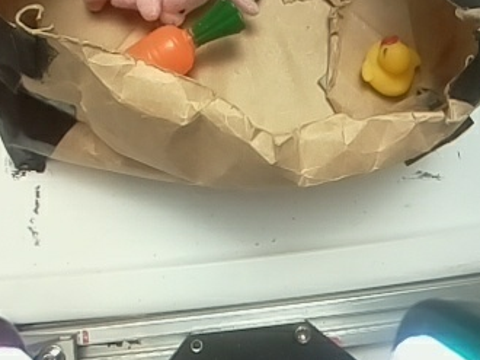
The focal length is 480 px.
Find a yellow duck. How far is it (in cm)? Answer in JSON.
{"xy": [389, 67], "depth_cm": 27.7}
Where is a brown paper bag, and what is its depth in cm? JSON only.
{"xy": [275, 110], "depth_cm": 30.0}
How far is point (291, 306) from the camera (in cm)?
28.8
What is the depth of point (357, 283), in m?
0.288
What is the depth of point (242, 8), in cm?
27.8
